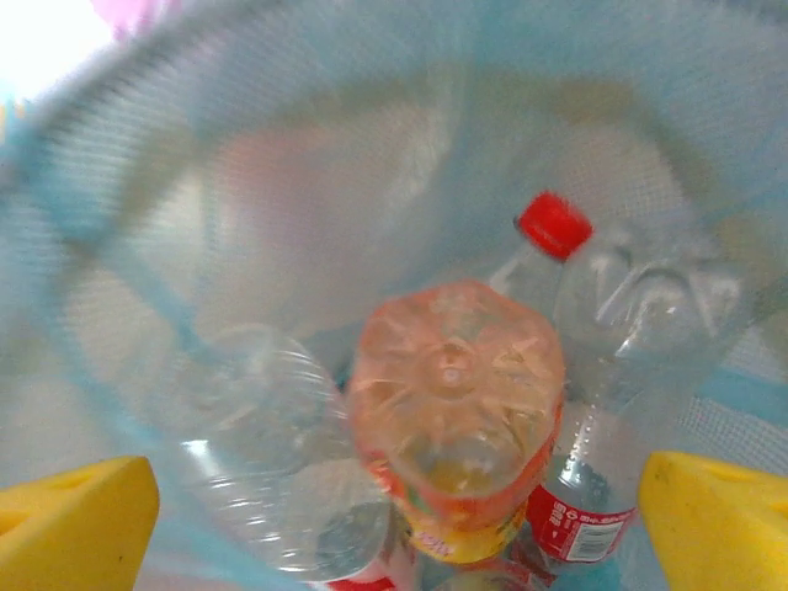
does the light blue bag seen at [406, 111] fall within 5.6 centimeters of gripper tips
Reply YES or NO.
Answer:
NO
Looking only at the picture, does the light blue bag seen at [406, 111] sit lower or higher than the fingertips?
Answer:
higher
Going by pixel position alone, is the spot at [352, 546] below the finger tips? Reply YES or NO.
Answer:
YES
